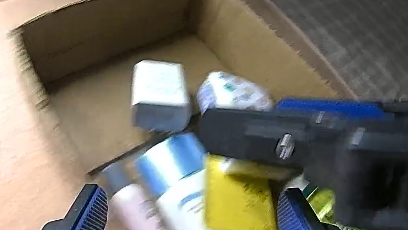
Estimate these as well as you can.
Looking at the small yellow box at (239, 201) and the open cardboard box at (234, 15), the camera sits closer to the small yellow box.
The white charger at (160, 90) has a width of 4 centimeters.
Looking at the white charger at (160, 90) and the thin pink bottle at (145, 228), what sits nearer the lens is the thin pink bottle.
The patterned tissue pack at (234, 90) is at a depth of 22 centimeters.
